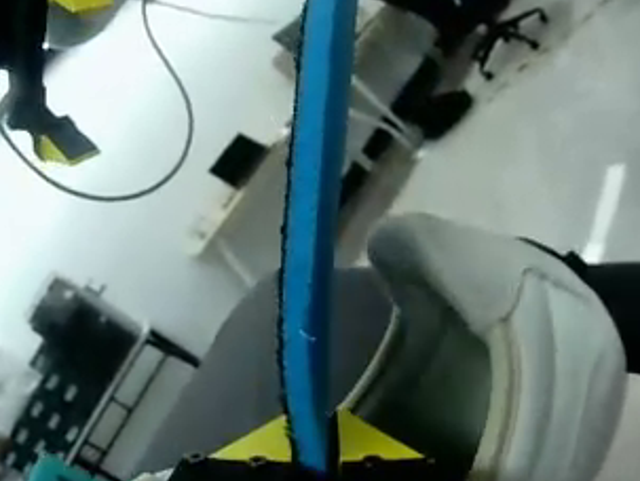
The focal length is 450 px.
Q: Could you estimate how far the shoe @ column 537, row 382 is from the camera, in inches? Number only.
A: 4.0
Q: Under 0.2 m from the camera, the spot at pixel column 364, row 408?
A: Yep
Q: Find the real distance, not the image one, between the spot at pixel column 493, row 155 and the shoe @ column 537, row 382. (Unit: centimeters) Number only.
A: 209.4
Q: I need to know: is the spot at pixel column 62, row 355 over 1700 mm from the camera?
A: Yep
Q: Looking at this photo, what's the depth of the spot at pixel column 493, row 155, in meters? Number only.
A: 1.996
